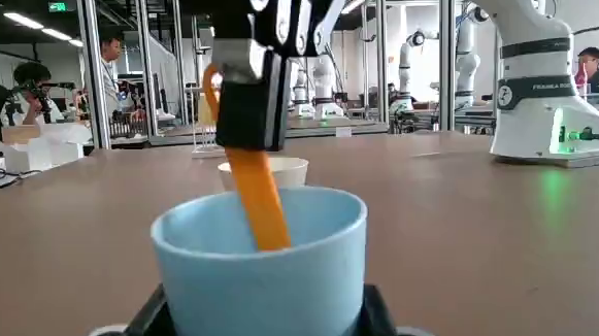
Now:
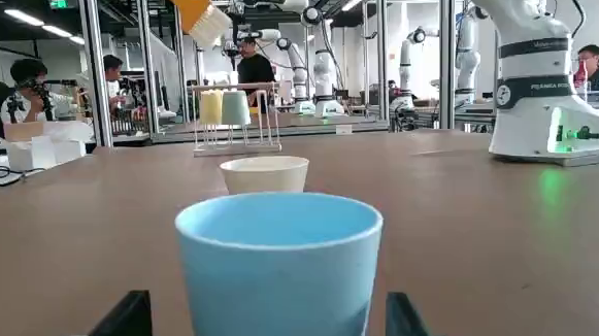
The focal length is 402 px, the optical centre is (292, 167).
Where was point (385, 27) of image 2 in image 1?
[384, 30]
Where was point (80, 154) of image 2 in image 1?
[78, 156]
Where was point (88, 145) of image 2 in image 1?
[85, 148]
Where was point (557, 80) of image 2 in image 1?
[559, 81]
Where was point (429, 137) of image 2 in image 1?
[429, 139]
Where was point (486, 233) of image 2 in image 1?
[490, 235]
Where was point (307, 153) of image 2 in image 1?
[307, 154]
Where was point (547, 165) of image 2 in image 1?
[550, 166]
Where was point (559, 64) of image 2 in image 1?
[561, 64]
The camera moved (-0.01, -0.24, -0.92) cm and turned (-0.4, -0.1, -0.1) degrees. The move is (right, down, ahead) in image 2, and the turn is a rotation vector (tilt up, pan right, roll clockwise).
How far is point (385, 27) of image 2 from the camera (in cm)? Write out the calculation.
Match in image 1: (384, 30)
Lens distortion: small
Corrected for the turn = (384, 30) rotated by (0.4, 0.1, 0.1) degrees = (385, 27)
Shift in x = 385 - 385 = 0 px, too small to triangulate
Depth ≈ 220.4 cm
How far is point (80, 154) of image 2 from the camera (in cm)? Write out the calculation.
Match in image 1: (78, 156)
Lens distortion: small
Corrected for the turn = (78, 156) rotated by (0.4, 0.1, 0.1) degrees = (79, 153)
Shift in x = 79 - 80 = -1 px, too small to triangulate
Depth ≈ 113.6 cm
